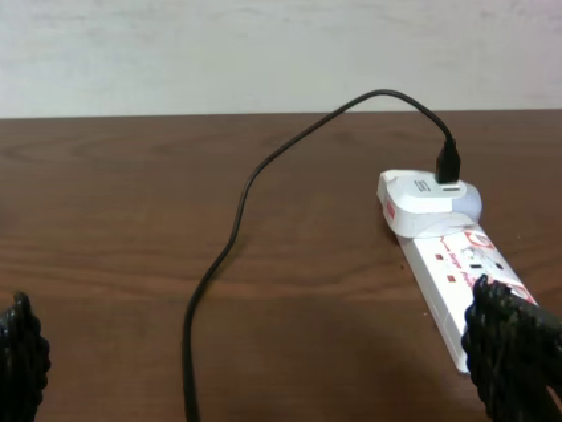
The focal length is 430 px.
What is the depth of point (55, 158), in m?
0.523
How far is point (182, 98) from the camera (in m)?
0.611
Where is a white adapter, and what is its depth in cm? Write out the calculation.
Position in the image: (431, 214)
Endpoints: (415, 277), (489, 241)
Apparent size = sqrt((489 - 415)^2 + (277 - 241)^2) = 82 px
Real size ≈ 6.5 cm
Depth = focal length * real size / apparent size = 430 * 6.5 / 82 = 34.1 cm
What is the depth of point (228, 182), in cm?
46.3
